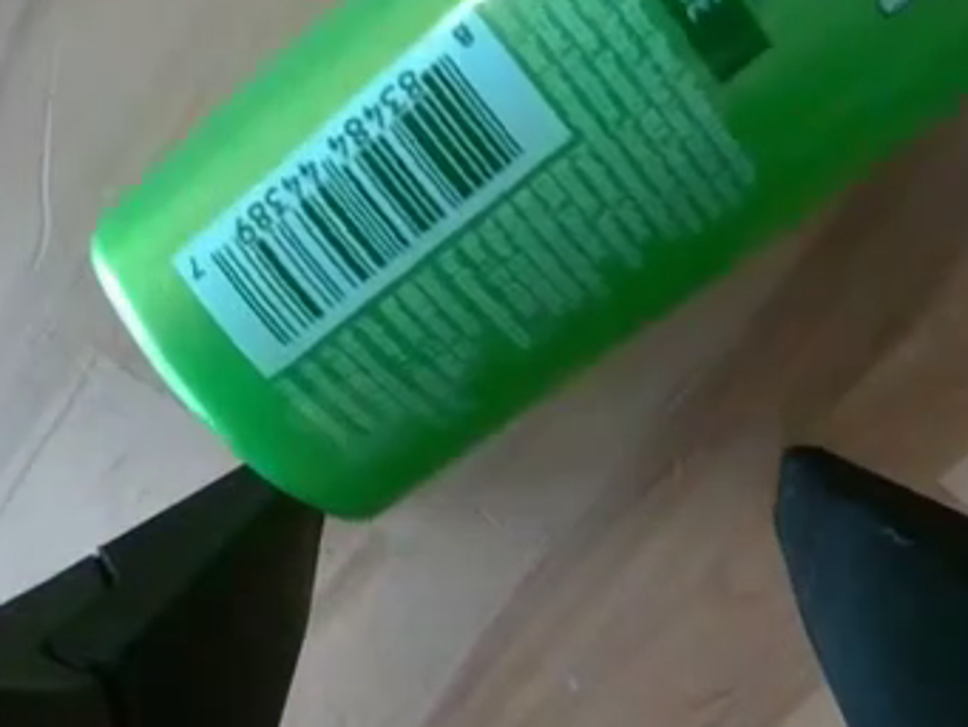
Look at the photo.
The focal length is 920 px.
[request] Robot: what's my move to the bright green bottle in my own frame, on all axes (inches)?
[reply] In gripper coordinates, the offset from the fingertips to the bright green bottle is 0 inches to the right, 2 inches up and 1 inch back.
